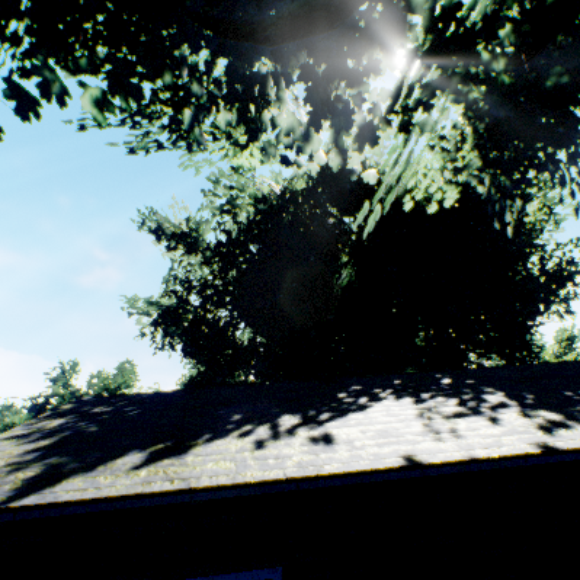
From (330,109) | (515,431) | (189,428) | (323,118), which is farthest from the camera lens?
(189,428)

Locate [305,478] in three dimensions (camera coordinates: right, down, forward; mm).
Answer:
(144, 1691, 3937)

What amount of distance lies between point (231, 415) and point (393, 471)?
11.4ft

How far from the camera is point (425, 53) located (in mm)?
4688

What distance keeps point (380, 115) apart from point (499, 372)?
7217 mm

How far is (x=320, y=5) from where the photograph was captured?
3839 millimetres

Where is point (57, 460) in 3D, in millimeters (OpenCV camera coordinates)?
(-2559, 1882, 4874)

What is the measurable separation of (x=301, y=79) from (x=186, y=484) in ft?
12.8

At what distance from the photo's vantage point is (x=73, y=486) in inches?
155

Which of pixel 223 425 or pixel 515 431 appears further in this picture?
pixel 223 425

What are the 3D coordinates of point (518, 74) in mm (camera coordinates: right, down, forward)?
(5789, -5320, 12792)

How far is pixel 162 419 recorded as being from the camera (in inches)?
274

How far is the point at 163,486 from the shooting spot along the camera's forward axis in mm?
3806

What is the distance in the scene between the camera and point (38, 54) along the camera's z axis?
712 centimetres

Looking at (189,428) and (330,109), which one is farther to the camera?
(189,428)

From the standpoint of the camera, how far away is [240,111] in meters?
5.44

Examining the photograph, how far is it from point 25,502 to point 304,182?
81.4 feet

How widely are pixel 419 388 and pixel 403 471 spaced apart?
4.72 m

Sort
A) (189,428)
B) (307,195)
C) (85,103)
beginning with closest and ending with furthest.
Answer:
(189,428) → (85,103) → (307,195)

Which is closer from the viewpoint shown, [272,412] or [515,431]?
[515,431]

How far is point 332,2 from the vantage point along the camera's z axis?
151 inches

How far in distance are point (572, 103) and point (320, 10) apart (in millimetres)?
8317

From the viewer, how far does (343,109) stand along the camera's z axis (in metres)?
4.50
